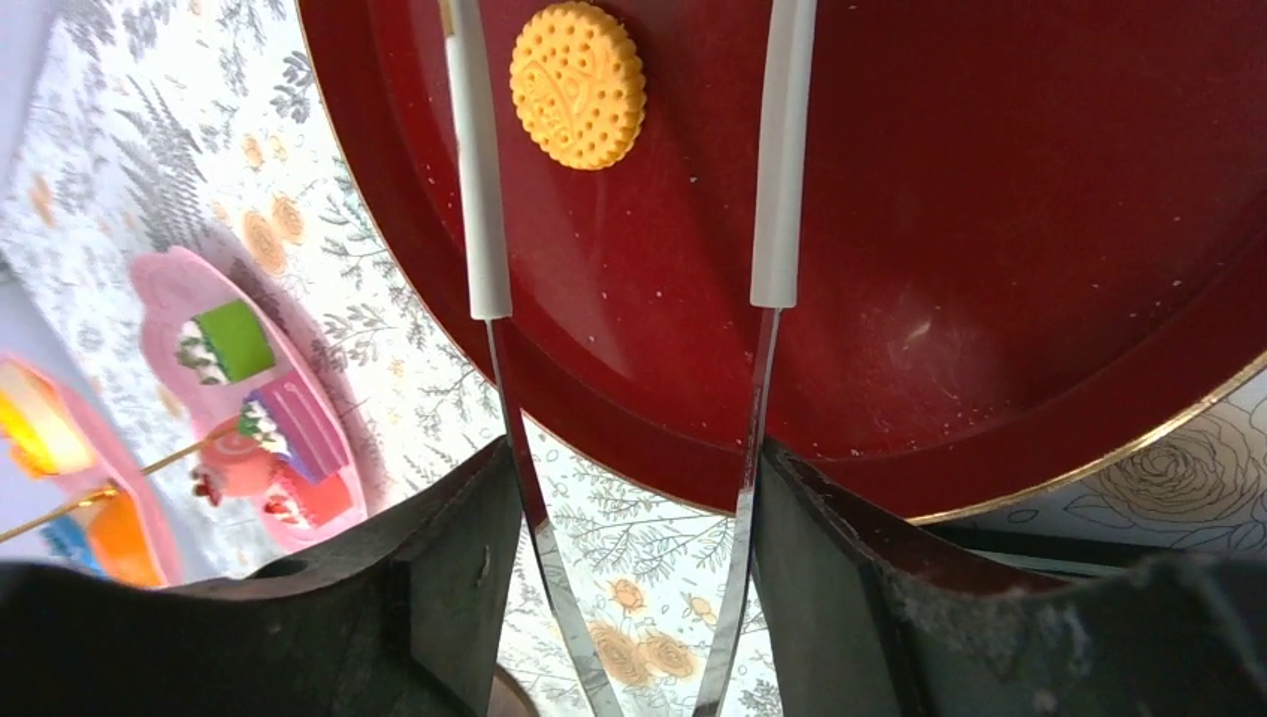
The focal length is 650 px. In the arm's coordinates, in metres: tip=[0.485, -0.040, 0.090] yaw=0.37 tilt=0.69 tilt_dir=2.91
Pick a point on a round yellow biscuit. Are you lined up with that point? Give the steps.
Round yellow biscuit: pixel (578, 81)
Going straight down, the gripper lands at: (775, 323)
Offset right in the image ≈ -0.064 m
Offset up in the image ≈ 0.070 m
Image right, in the arm's axes = (cos(yaw), sin(yaw)) = (cos(0.37), sin(0.37)) = (0.932, 0.362)
Image up, in the arm's axes = (-sin(yaw), cos(yaw)) = (-0.362, 0.932)
Move = offset right × image right + offset up × image up = -0.064 × (0.932, 0.362) + 0.070 × (-0.362, 0.932) = (-0.085, 0.042) m
New position = tip + move = (0.485, -0.040) + (-0.085, 0.042) = (0.400, 0.002) m
Length of the move = √((-0.085)² + 0.042²) = 0.095 m
Lined up (within 0.02 m)? 0.095 ≥ 0.02, so no
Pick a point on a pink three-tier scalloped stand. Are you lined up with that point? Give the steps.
Pink three-tier scalloped stand: pixel (183, 287)
Going straight down, the gripper lands at: (775, 323)
Offset right in the image ≈ -0.419 m
Offset up in the image ≈ -0.073 m, after correcting for the viewing angle (in raw pixels, the point is above the landing spot)
Image right, in the arm's axes = (cos(yaw), sin(yaw)) = (cos(0.37), sin(0.37)) = (0.932, 0.362)
Image up, in the arm's axes = (-sin(yaw), cos(yaw)) = (-0.362, 0.932)
Move = offset right × image right + offset up × image up = -0.419 × (0.932, 0.362) + (-0.073) × (-0.362, 0.932) = (-0.364, -0.220) m
New position = tip + move = (0.485, -0.040) + (-0.364, -0.220) = (0.121, -0.260) m
Length of the move = √((-0.364)² + (-0.220)²) = 0.425 m
Lined up (within 0.02 m)? 0.425 ≥ 0.02, so no
